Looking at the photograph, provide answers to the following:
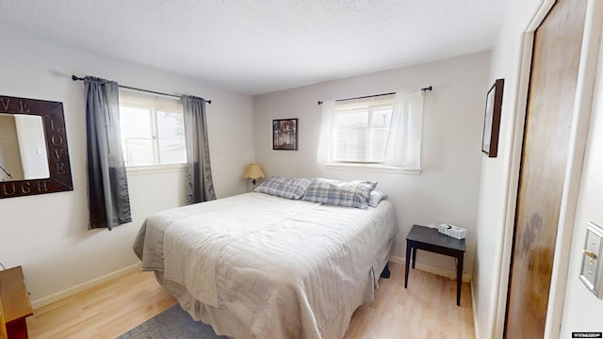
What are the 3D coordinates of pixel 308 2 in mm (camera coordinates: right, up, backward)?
(45, 1067, -1474)

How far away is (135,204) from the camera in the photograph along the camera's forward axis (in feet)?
8.56

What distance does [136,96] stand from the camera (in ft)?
8.49

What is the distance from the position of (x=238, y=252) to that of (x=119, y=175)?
73.4 inches

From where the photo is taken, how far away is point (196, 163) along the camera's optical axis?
3.09 meters

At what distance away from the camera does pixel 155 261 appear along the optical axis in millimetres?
2012

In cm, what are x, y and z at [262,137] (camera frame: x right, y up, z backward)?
(-67, 54, -394)

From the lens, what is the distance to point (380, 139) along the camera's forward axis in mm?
2812

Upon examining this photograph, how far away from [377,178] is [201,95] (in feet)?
8.51

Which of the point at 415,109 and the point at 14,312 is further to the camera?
the point at 415,109

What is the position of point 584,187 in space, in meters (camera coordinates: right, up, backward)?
(0.60, -0.04, -0.49)

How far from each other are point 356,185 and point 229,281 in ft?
5.57

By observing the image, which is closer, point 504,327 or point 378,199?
point 504,327

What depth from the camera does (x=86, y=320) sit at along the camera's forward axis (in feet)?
6.15

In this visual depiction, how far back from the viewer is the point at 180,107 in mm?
2959

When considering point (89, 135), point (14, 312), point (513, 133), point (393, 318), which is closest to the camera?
point (513, 133)

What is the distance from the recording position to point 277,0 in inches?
57.4

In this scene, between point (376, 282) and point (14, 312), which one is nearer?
point (14, 312)

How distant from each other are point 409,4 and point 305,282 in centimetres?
182

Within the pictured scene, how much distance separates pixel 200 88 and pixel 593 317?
362 cm

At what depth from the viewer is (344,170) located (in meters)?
3.08

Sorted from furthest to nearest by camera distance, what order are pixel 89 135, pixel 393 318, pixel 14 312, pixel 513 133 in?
pixel 89 135 > pixel 393 318 > pixel 14 312 > pixel 513 133

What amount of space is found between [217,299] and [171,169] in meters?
2.04
